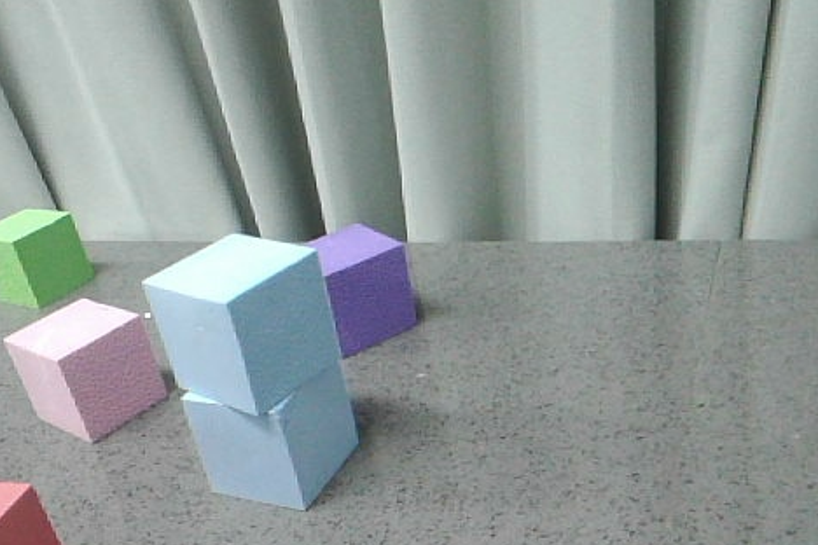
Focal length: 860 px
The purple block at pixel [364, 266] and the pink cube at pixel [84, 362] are 18cm apart.
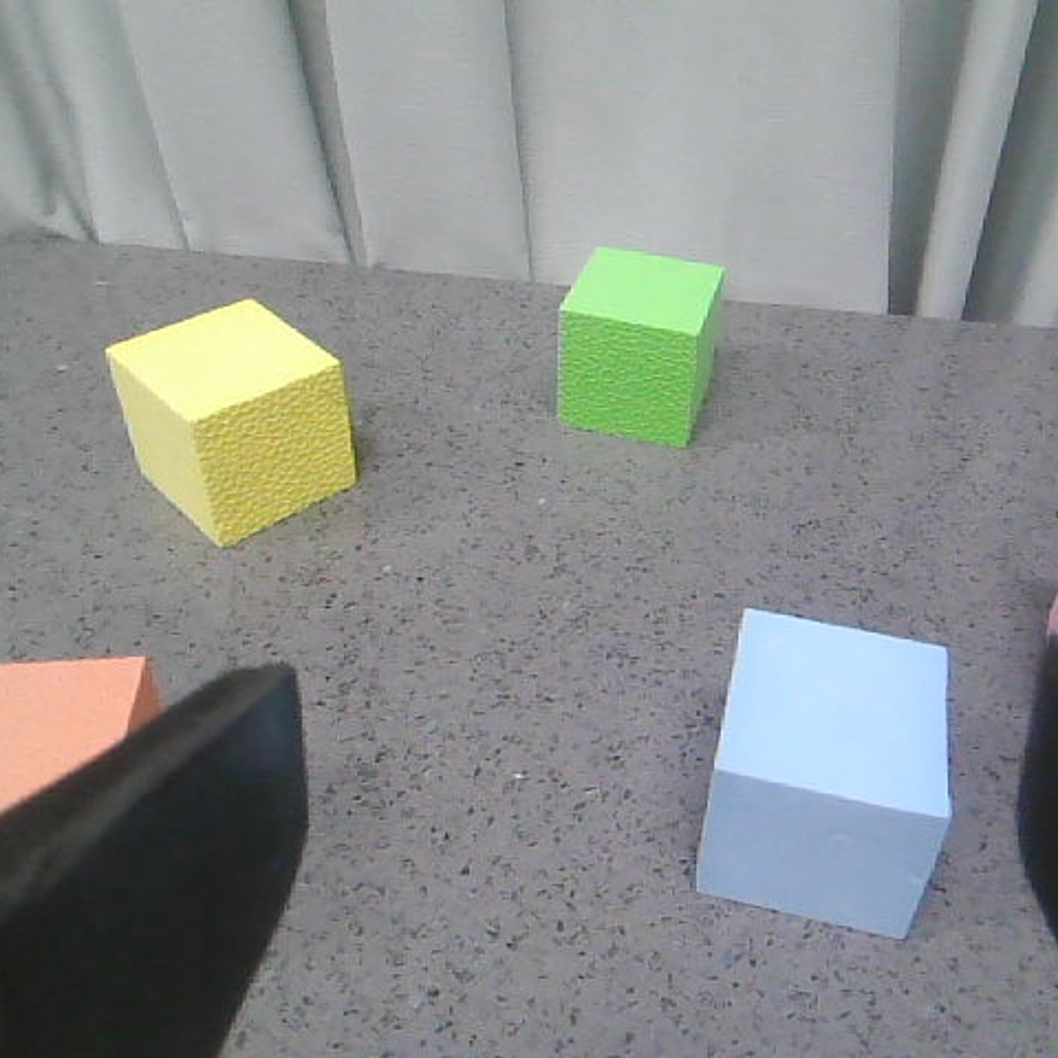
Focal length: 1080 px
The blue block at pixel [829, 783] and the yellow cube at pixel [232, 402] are 25cm apart.
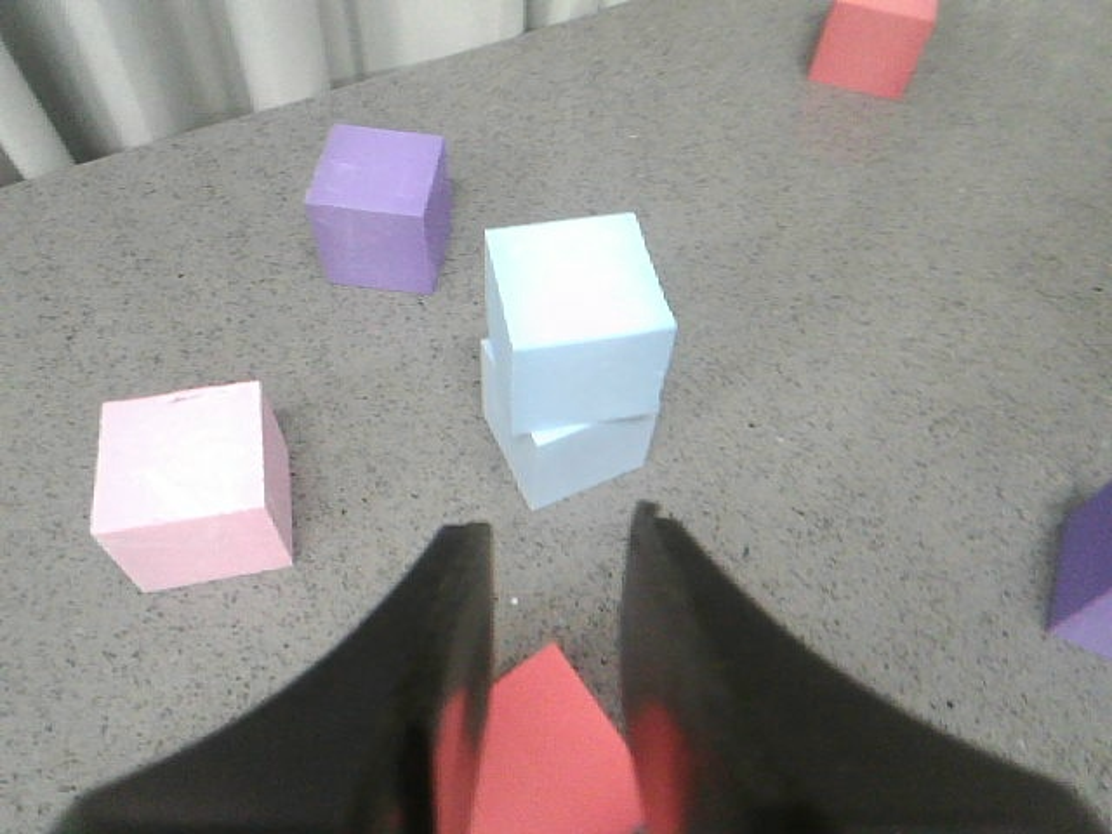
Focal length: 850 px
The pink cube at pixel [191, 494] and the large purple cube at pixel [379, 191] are 18cm apart.
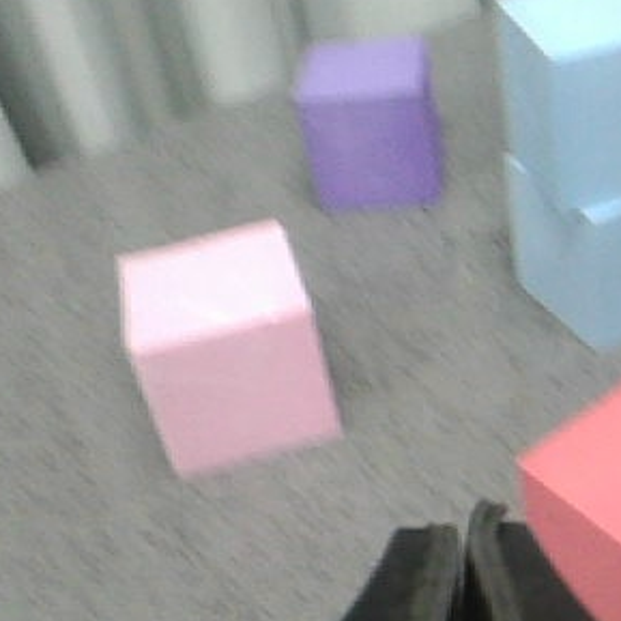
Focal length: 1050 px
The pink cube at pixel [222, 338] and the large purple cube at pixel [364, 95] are 17cm apart.
